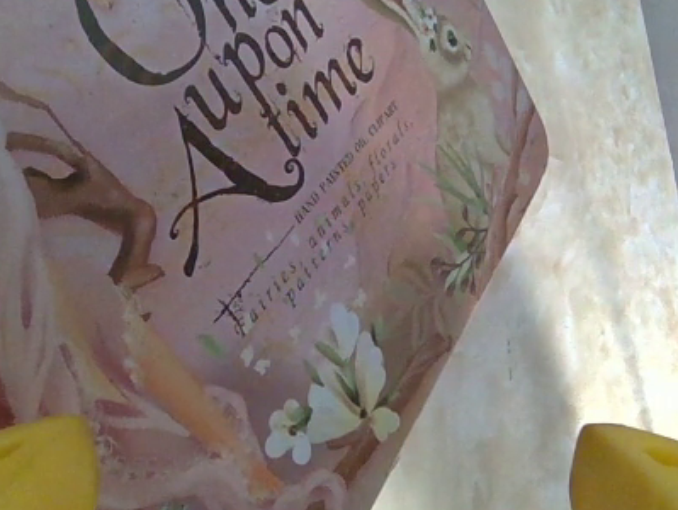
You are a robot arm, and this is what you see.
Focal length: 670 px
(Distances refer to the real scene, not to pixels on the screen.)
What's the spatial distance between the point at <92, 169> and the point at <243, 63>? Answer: roughly 1.6 inches
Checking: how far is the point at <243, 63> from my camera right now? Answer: roughly 5.1 inches
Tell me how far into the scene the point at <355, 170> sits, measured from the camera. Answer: roughly 6.0 inches
